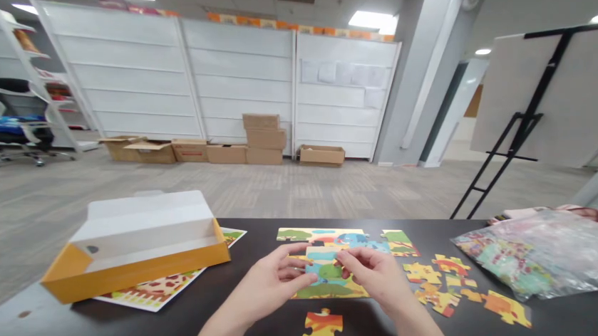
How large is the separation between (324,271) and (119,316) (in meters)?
0.298

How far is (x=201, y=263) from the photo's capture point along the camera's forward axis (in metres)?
0.369

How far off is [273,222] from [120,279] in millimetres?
1303

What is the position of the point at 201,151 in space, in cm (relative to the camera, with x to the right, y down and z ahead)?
(-115.8, -23.8, 293.6)

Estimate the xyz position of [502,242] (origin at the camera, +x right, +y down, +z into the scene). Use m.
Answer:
(0.413, 0.194, 0.376)

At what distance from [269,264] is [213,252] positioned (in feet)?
0.559

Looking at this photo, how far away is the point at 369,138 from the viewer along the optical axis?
307.0cm

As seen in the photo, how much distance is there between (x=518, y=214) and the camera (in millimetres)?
514

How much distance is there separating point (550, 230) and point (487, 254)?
0.176 meters

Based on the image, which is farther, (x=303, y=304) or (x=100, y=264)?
(x=100, y=264)

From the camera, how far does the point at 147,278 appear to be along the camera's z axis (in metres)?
0.339

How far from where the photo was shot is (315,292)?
307 millimetres

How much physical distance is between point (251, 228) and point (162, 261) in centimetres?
126.7

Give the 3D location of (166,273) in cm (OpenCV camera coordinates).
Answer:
(-22.0, 23.0, 35.0)

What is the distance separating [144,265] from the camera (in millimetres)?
339

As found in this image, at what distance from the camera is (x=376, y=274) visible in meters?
0.240

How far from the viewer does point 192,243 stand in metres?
0.436

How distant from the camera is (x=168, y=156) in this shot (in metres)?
2.876

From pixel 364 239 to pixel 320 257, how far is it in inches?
8.75
